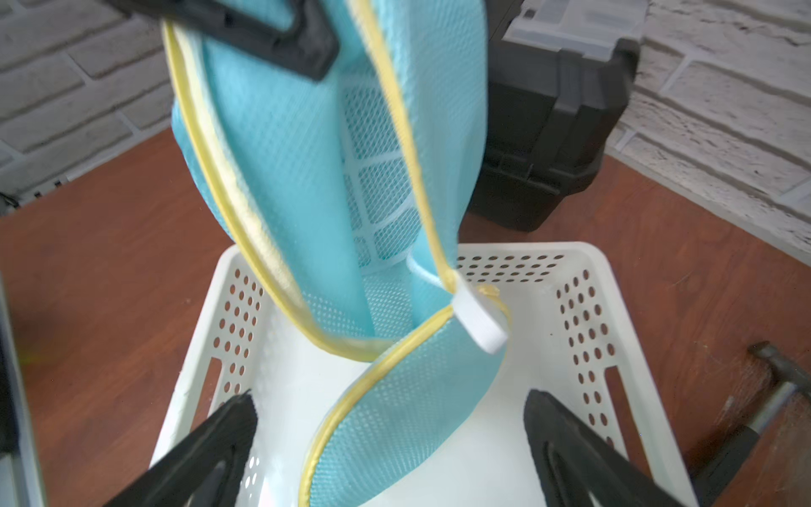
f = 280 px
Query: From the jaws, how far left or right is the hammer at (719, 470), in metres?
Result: About 0.259 metres to the right, I think.
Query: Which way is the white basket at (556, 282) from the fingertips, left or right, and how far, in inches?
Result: Looks like 6.4 inches to the right.
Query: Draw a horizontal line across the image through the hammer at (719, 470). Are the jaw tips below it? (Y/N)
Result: N.
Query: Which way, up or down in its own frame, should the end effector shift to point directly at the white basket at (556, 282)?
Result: The gripper should go down.
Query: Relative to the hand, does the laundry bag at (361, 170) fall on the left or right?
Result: My answer: left.
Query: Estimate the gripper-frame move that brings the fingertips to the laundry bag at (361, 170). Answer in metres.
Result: You'd move 0.017 metres to the left, 0.055 metres up and 0.089 metres forward.
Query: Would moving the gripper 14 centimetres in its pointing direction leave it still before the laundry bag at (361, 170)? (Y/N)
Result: N
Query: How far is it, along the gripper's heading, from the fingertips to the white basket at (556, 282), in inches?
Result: Roughly 7.1 inches ahead of the tips.
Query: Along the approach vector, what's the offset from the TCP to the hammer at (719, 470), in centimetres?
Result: 6.9 centimetres ahead.
